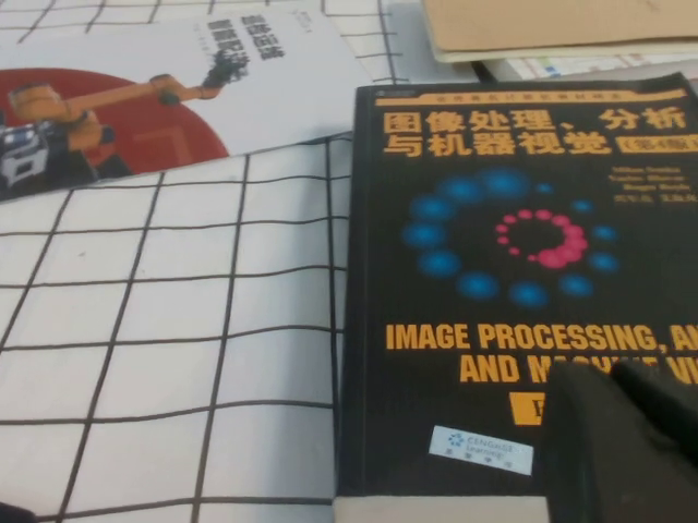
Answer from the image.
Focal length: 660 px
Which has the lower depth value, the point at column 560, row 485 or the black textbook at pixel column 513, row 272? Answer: point at column 560, row 485
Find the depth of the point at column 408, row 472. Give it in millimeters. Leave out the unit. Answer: 209
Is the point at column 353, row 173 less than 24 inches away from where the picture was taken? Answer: yes
